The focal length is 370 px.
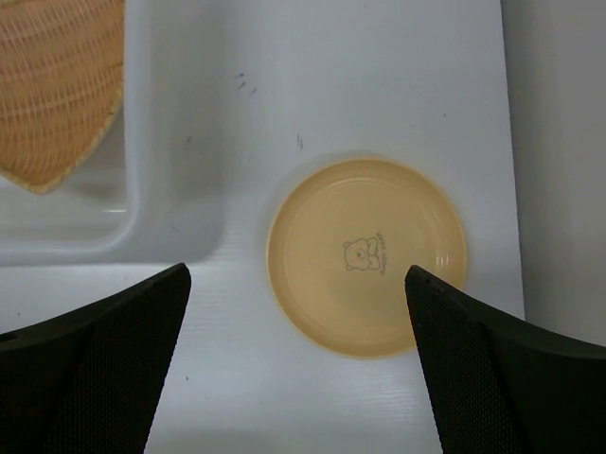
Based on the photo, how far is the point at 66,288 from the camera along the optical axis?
15.06 inches

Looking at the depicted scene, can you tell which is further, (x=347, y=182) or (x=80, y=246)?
(x=347, y=182)

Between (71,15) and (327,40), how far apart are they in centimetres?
25.3

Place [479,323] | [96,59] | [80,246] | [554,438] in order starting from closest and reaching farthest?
[554,438], [479,323], [80,246], [96,59]

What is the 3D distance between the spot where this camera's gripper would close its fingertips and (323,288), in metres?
0.242

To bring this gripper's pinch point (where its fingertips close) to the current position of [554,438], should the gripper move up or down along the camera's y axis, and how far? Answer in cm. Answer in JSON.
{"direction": "down", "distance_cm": 1.7}

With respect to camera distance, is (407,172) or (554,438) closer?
(554,438)

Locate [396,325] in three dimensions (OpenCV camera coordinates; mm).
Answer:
(88, 105, 383)

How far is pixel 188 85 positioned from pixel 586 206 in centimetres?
41.5

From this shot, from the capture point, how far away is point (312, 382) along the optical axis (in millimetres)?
383

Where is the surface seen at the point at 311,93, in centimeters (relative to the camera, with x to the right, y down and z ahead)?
(0.1, -14.2, 40.1)

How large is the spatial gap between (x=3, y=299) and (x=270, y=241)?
28.3 cm

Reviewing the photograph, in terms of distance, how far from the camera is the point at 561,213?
36.9cm

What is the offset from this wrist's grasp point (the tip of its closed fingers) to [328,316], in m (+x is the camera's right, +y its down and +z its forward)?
(0.023, 0.076, 0.234)

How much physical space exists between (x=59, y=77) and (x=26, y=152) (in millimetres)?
80

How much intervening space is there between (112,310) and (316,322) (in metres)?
0.304

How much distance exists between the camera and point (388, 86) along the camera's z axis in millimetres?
402

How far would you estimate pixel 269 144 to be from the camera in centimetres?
39.7

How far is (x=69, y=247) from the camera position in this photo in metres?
0.262

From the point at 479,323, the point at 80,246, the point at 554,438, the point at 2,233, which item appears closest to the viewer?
the point at 554,438

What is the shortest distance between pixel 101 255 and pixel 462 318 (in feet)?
0.828

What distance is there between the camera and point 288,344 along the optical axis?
1.262ft

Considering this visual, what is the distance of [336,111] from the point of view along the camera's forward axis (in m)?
0.400

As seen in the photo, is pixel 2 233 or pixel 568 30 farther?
pixel 2 233

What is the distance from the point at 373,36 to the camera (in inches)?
15.97

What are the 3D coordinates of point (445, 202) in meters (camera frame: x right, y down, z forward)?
(0.138, -0.022, 0.381)

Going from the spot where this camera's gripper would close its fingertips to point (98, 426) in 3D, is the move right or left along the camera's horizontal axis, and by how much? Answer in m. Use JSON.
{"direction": "left", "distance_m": 0.044}
